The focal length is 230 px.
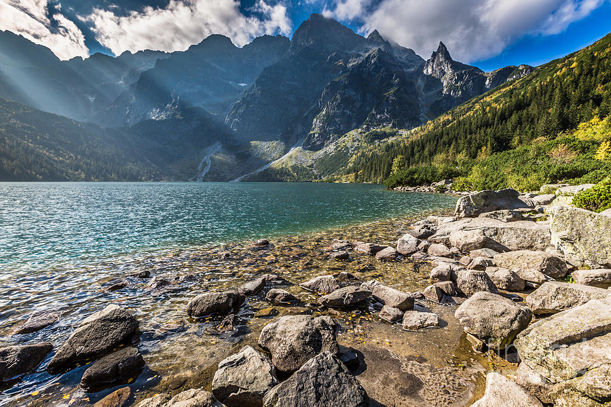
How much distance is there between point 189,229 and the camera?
94.6 feet

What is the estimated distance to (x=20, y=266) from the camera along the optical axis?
52.4 ft

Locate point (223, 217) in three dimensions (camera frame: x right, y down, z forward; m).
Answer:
(-13.84, 2.34, 38.38)

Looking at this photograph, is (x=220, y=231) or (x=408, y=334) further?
(x=220, y=231)

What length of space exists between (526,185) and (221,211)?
69.9m

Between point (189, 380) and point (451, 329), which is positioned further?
point (451, 329)

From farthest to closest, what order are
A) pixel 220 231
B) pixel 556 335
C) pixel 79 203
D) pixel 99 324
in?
1. pixel 79 203
2. pixel 220 231
3. pixel 99 324
4. pixel 556 335

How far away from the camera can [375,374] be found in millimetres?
6902

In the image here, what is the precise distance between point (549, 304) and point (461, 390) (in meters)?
6.55

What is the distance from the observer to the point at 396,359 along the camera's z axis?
24.5ft

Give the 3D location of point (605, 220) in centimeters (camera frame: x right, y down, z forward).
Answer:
(1553, 89, 1182)

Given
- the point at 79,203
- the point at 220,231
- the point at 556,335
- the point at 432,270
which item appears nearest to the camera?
the point at 556,335

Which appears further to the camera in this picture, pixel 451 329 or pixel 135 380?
pixel 451 329

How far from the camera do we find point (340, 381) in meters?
5.41

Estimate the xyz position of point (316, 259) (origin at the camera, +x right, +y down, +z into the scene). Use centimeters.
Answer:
(87, 434, 1772)

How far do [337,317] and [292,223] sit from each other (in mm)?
22781

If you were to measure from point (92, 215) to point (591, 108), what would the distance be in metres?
146

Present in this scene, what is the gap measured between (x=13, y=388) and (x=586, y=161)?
81587 millimetres

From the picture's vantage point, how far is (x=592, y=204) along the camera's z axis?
736 inches

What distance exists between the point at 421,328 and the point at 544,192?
50.4m

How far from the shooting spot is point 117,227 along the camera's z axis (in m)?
29.2

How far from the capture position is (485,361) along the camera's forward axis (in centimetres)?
721

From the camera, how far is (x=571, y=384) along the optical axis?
5.14 m
